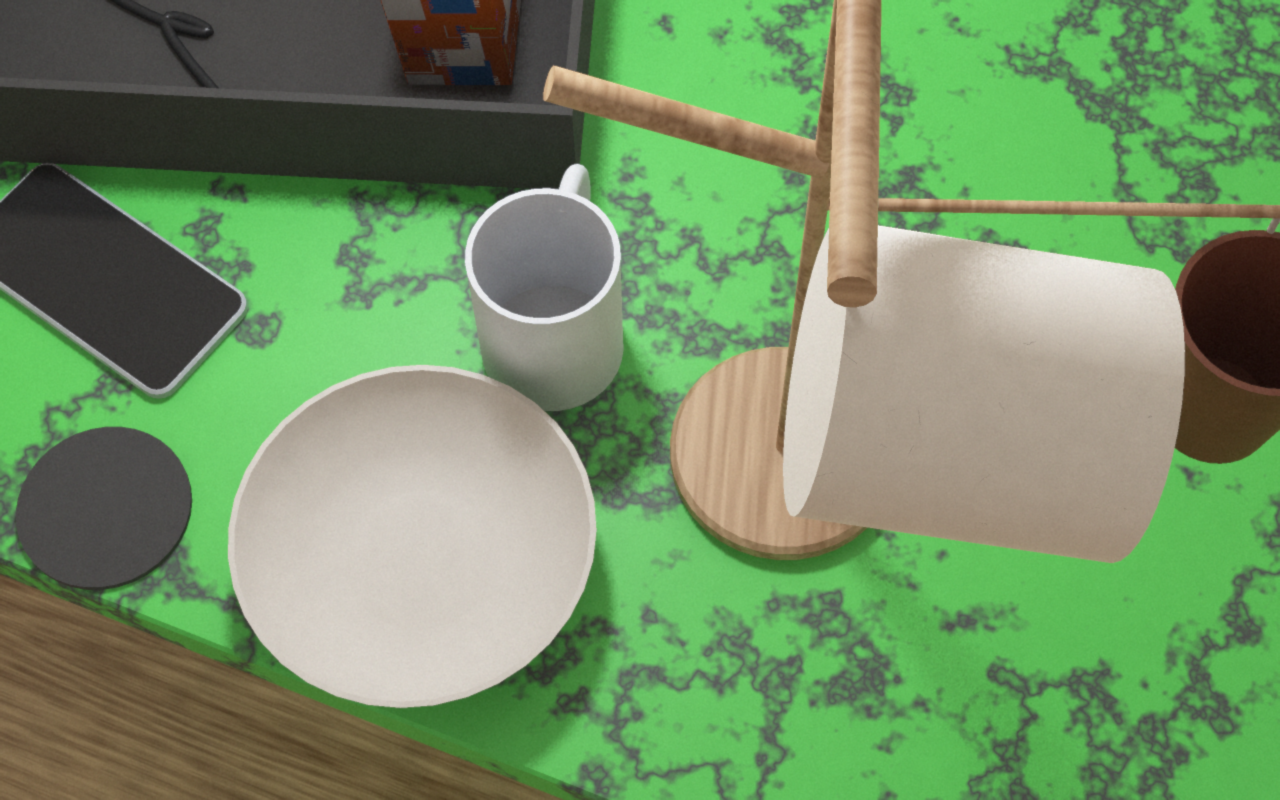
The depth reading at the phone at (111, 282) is one hundred eight centimetres.
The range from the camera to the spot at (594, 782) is ninety-six centimetres.
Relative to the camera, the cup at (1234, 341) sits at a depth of eighty-six centimetres.
